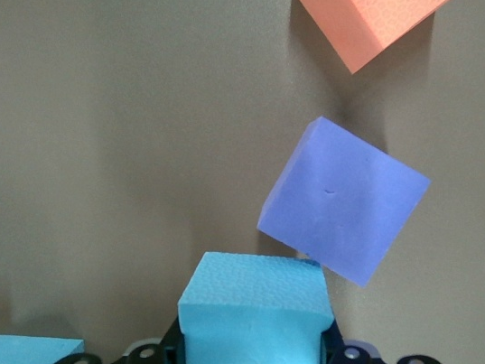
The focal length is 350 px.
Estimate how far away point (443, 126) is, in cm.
21.6
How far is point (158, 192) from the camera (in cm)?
22.1
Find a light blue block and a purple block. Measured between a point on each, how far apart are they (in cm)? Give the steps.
Light blue block: pixel (255, 313), depth: about 13.1 cm
Purple block: pixel (341, 199), depth: about 16.3 cm
Offset in the image plane: about 5.8 cm
Depth offset = 16.3 - 13.1 = 3.2 cm
Distance = sqrt(offset in the image plane^2 + depth offset^2) = sqrt(5.8^2 + 3.2^2) = 6.6 cm
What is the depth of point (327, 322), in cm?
13.4
